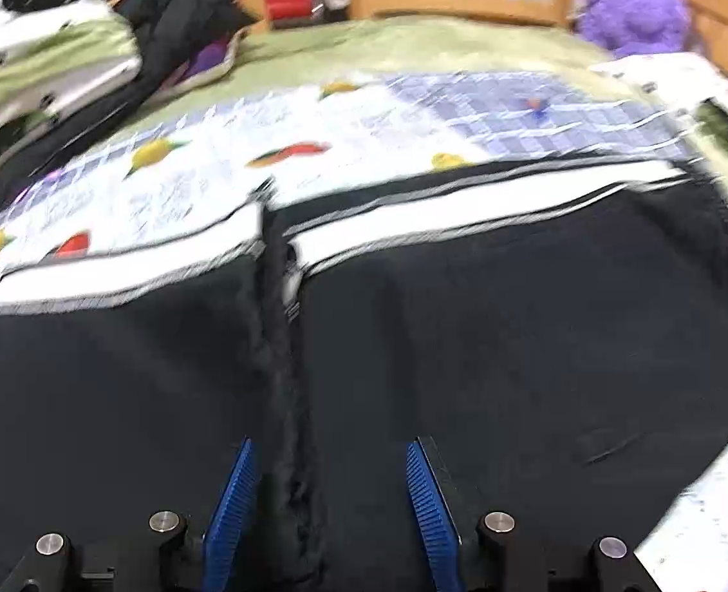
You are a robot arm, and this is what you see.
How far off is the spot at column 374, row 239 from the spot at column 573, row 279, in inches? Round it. ~5 inches
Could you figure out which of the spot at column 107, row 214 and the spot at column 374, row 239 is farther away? The spot at column 107, row 214 is more distant.
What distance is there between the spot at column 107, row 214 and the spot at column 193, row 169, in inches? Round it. The distance is about 4 inches.
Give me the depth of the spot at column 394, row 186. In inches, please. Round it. 11 inches or so.
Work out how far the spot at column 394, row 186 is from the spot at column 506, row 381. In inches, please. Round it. Straight line: 7 inches.
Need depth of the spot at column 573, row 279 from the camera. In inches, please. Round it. 9 inches, roughly.
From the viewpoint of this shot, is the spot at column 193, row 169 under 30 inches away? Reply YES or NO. YES
